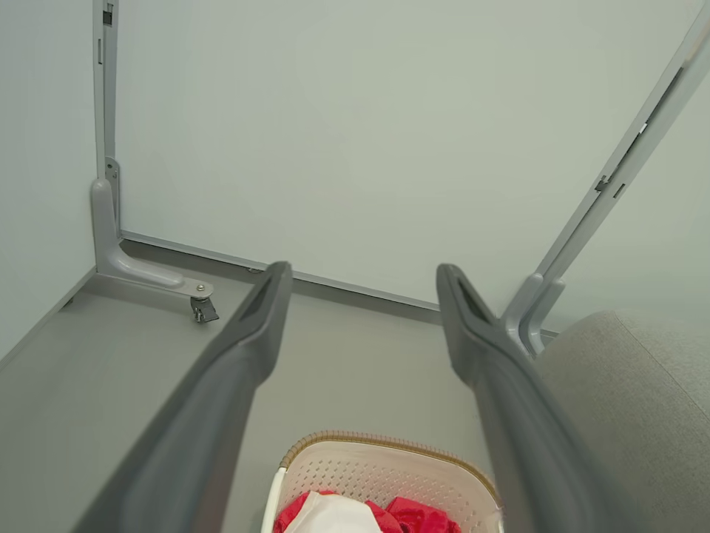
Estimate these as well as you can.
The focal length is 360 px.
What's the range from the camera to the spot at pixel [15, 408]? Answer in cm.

50.8

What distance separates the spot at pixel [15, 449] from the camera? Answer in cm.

46.9

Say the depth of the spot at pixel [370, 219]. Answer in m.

0.776

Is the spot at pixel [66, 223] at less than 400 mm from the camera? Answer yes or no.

no

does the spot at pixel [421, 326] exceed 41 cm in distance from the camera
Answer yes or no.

yes

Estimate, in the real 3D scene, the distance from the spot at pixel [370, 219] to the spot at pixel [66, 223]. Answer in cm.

53.1

